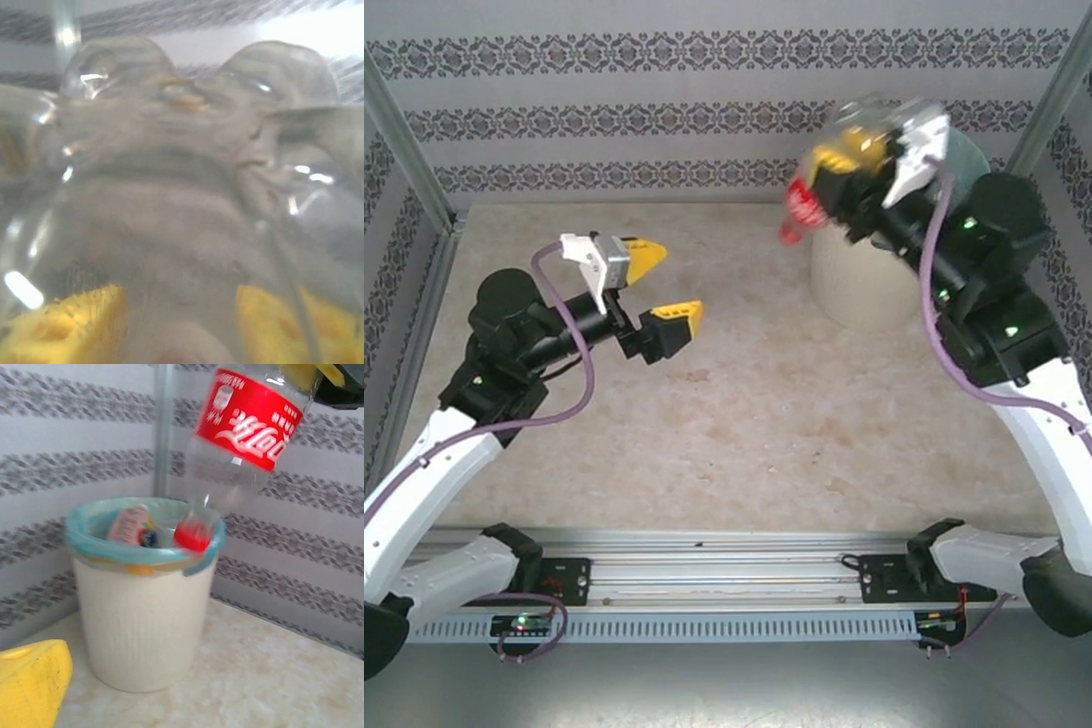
the turquoise-lined cream bin at (142, 615) horizontal side vs hand: Left
TCP to the pink-labelled bottle at (129, 523) along tool axis: 405mm
the pink-labelled bottle at (129, 523) offset from gripper (L/R): 154mm to the left
remaining stroke from the fingertips to the turquoise-lined cream bin at (142, 615): 295mm
